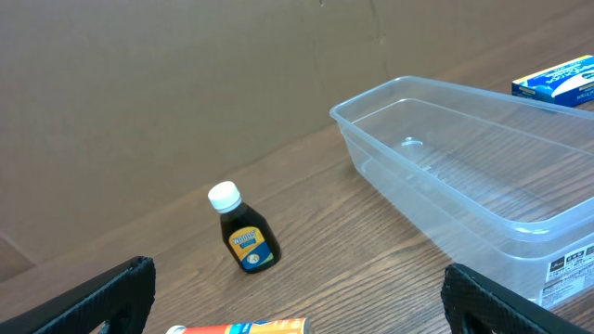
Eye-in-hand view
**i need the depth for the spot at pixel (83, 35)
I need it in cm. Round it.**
~46cm

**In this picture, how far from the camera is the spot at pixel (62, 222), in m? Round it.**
~0.56m

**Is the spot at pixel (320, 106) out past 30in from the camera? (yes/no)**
No

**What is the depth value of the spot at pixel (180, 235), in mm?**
~486mm

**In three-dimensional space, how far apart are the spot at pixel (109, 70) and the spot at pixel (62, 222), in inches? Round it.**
~12in

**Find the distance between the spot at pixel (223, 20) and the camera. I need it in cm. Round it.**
~51cm

